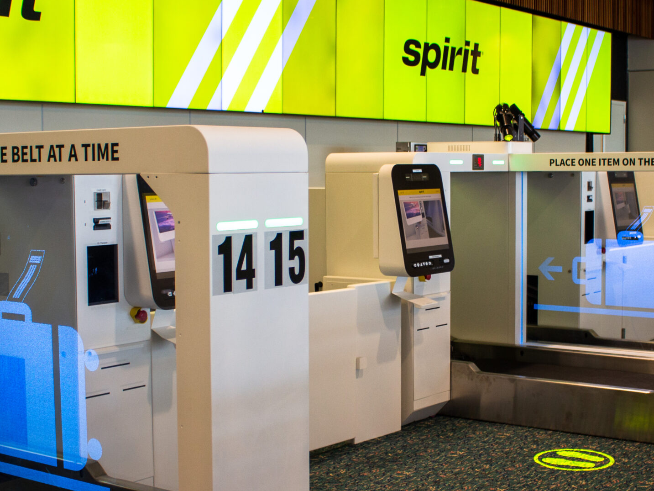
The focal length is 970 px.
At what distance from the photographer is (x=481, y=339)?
5770 mm

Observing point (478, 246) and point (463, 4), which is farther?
point (463, 4)

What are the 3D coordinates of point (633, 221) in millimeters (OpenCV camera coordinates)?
(1785, -141, 5566)

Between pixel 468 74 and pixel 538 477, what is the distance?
20.2 feet

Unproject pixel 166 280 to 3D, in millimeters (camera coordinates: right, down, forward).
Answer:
(-556, 122, 3388)

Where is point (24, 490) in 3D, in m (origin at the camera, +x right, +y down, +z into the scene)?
(-0.82, 0.66, 2.66)

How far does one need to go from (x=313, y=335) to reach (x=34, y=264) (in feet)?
4.94

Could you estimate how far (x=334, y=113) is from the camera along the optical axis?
26.2 feet

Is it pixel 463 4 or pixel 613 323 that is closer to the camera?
pixel 613 323

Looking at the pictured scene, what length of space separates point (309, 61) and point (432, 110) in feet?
6.12

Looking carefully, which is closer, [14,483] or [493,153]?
[14,483]

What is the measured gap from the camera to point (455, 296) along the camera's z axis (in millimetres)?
5810

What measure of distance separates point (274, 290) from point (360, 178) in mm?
2788

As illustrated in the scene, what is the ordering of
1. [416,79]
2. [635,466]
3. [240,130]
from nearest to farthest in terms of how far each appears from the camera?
[240,130], [635,466], [416,79]

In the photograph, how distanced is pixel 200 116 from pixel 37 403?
4570 mm

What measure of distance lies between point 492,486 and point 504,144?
2268 millimetres

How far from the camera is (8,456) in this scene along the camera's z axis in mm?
2772

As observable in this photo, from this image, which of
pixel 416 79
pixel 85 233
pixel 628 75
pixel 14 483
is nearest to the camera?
pixel 14 483

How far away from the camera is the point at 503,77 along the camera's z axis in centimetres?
1014

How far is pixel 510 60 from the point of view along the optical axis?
403 inches

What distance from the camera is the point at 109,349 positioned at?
130 inches

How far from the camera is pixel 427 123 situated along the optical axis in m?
9.30

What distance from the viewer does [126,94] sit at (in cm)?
632
